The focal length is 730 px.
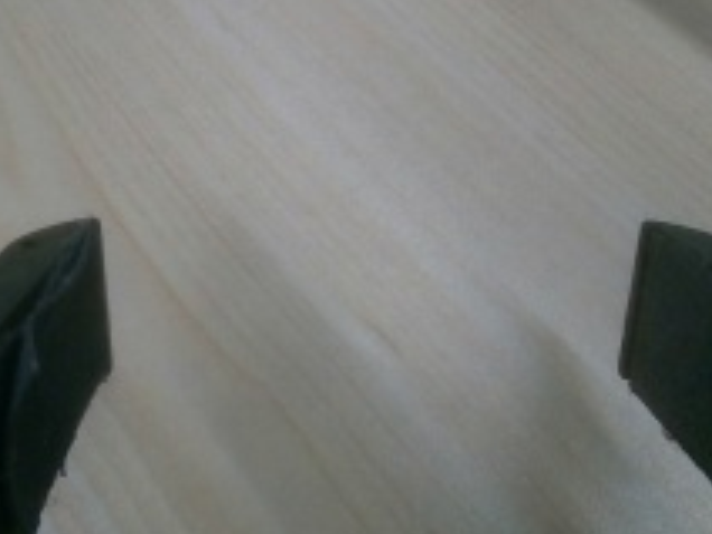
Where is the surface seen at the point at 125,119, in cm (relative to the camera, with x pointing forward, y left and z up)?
(13.7, 4.5, 2.9)

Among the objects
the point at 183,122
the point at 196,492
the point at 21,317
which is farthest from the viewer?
the point at 183,122

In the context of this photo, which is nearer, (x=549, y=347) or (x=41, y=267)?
(x=41, y=267)

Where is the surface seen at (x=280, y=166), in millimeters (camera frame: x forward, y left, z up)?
(134, 14, 19)

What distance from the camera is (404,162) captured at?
13.4 centimetres

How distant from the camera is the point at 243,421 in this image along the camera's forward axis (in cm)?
11.8

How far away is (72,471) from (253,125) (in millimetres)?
68

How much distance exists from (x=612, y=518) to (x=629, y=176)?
58 millimetres

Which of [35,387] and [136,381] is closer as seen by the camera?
[35,387]

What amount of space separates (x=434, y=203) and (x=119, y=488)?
0.071 metres

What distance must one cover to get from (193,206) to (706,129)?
95mm

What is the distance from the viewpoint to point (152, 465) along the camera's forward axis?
4.57 inches

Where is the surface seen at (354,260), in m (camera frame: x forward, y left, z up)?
(0.128, 0.001, 0.001)

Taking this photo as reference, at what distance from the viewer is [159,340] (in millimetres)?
123

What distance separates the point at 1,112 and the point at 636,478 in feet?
0.428

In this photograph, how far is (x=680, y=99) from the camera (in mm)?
139

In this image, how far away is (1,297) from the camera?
73mm

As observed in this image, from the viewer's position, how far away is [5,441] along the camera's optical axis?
0.216 feet

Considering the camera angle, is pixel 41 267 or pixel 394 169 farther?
pixel 394 169

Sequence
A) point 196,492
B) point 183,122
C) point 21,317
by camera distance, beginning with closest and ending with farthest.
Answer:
point 21,317 → point 196,492 → point 183,122

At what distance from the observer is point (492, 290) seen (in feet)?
0.414

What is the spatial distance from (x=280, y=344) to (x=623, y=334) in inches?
2.20

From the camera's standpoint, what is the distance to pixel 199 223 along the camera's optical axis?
13.0 centimetres
